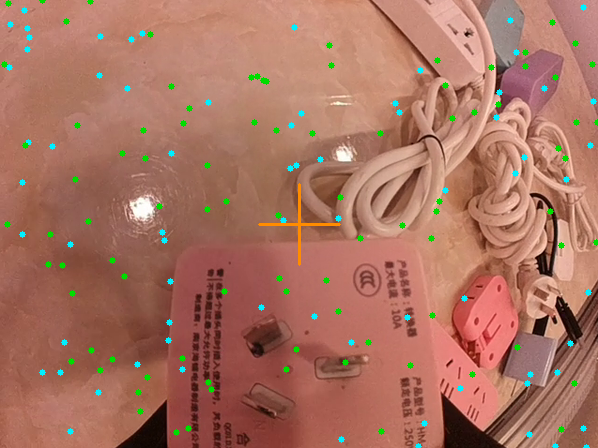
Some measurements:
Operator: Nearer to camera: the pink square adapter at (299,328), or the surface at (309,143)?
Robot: pink square adapter at (299,328)
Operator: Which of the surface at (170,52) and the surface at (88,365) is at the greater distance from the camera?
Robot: surface at (170,52)
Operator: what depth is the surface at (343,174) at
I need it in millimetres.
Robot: 190
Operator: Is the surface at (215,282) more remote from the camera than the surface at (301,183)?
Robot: no
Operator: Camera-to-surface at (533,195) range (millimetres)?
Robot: 246
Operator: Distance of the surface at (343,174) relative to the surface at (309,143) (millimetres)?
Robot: 26
